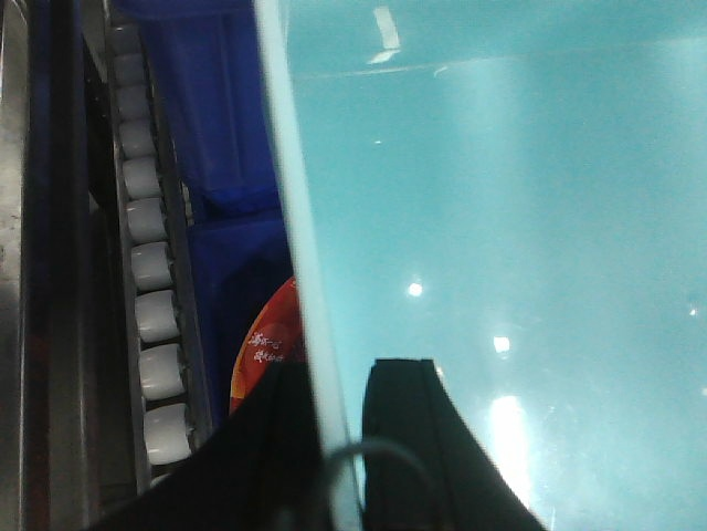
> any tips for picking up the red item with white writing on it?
grip it gently by the edge
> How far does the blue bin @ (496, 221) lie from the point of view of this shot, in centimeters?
The camera is separated from the blue bin @ (496, 221) by 20.8 cm.
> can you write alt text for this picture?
a close-up from a gripper camera showing a glossy light blue surface beside a row of pale rollers, with a red item in a dark blue container.
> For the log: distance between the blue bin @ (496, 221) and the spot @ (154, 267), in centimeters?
The real-world distance between the blue bin @ (496, 221) and the spot @ (154, 267) is approximately 25.8 cm.
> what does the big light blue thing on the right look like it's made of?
smooth, shiny plastic
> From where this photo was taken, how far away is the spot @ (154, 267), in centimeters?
The distance from the camera to the spot @ (154, 267) is 38.1 cm.
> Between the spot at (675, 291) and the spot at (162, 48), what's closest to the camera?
Comparing how far the spot at (675, 291) and the spot at (162, 48) are from the camera, the nearer is the spot at (675, 291).
